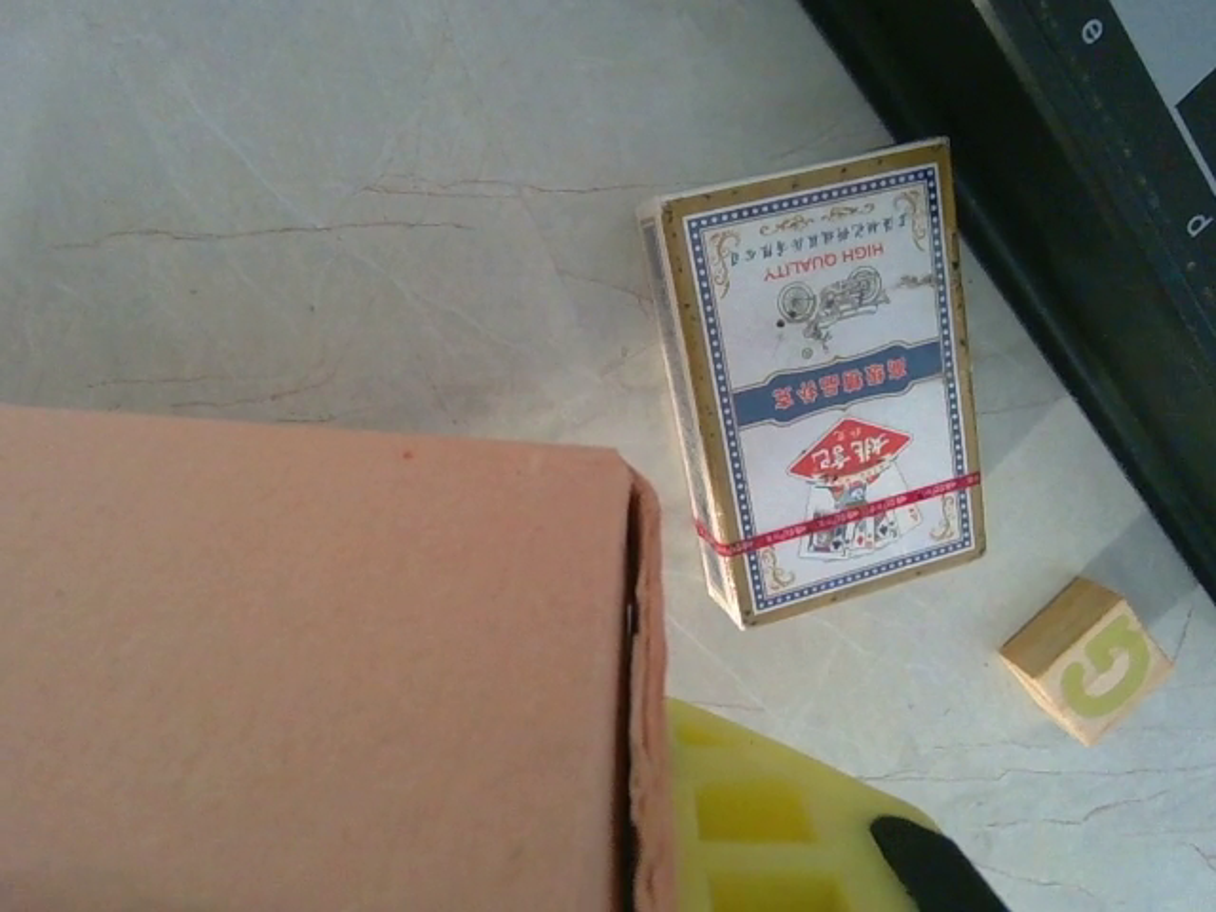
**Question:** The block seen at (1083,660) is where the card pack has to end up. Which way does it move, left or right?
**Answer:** right

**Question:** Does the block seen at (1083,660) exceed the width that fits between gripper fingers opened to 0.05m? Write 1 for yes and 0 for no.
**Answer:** 0

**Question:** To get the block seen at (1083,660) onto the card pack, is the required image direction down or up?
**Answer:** up

